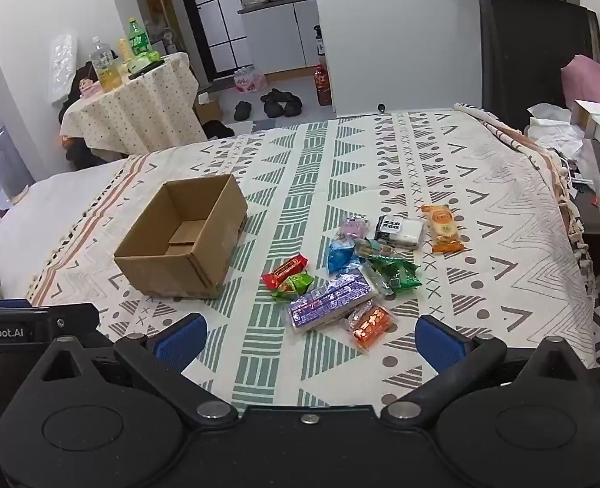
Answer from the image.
depth diff the small round table at 136,104 - the patterned bedspread at 387,160 = 338 mm
range to the point at 430,198 = 530 mm
depth reading for the point at 173,137 = 1096 mm
the point at 445,32 depth (from camera) = 1279 mm
the small round table at 136,104 distance from the patterned bedspread at 387,160 = 902 mm
